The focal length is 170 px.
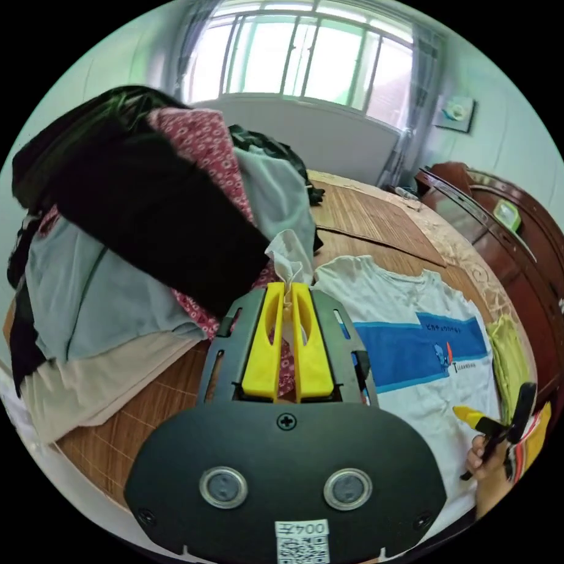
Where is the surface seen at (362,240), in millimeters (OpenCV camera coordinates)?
(307, -162, 614)

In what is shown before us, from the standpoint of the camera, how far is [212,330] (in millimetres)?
264

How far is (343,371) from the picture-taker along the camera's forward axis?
2.53 inches

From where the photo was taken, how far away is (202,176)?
22.9 centimetres

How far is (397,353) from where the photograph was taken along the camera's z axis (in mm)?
315

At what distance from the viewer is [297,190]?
437 mm

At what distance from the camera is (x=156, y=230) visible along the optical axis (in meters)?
0.216

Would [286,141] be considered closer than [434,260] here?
No

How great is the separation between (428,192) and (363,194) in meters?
0.938

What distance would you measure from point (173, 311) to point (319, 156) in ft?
7.874

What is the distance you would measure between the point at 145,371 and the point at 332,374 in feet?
1.110

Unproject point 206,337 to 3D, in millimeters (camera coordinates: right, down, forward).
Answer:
(-137, 100, 288)

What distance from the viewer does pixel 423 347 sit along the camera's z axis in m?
0.326

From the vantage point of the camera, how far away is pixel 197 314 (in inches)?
10.15

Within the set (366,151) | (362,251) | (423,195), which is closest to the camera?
(362,251)

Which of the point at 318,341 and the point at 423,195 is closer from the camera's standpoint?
the point at 318,341

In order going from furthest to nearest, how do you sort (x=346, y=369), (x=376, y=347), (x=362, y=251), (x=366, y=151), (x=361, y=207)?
(x=366, y=151), (x=361, y=207), (x=362, y=251), (x=376, y=347), (x=346, y=369)

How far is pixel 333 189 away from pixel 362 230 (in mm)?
573

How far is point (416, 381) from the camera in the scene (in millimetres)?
268

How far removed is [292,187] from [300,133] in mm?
2043

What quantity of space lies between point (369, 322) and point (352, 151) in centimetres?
234.7

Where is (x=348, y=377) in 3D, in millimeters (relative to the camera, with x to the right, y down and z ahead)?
(28, 40, 62)

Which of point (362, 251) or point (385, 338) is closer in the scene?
point (385, 338)
